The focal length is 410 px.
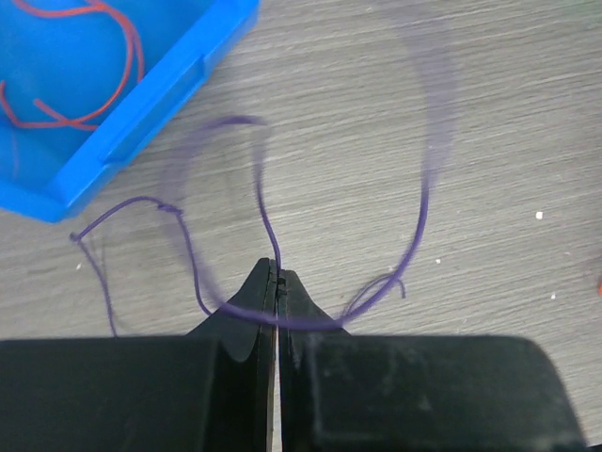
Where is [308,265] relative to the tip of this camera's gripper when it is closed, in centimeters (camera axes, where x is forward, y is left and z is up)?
(12.4, -1.4, -0.7)

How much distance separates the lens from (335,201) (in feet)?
0.888

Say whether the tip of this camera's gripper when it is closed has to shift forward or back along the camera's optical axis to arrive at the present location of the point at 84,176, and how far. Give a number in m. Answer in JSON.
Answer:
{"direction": "forward", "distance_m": 0.045}

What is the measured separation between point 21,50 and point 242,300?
0.745 feet

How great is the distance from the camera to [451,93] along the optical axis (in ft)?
0.898

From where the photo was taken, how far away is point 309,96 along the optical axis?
26.0 centimetres

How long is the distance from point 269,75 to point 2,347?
24.5cm

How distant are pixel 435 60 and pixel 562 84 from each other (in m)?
0.094

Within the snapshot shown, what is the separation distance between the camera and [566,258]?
30.2 cm

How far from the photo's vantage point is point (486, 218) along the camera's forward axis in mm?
288

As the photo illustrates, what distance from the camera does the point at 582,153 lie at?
0.293 metres

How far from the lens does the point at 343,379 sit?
0.032 m

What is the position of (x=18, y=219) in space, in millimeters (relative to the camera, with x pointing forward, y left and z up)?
(242, 174, 4)

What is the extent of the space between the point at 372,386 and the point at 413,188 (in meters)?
0.258

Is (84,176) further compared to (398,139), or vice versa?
(398,139)

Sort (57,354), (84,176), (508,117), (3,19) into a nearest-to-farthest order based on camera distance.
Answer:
(57,354) → (84,176) → (3,19) → (508,117)

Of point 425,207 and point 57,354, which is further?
point 425,207

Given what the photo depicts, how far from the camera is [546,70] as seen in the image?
28.2cm

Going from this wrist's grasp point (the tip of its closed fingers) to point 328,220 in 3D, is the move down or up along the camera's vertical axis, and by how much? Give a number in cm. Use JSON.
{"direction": "up", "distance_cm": 2.2}

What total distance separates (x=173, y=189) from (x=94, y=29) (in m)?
0.103

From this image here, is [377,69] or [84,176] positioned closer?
[84,176]

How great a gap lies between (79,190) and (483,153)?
0.251 meters

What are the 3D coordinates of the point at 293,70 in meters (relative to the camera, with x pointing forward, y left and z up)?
(0.256, 0.005, 0.098)

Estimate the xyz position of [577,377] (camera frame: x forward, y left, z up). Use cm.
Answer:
(31.5, -21.0, -11.5)

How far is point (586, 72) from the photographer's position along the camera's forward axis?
0.939 feet

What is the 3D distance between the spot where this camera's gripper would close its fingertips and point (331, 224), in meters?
0.128

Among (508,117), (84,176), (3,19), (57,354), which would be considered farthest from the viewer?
(508,117)
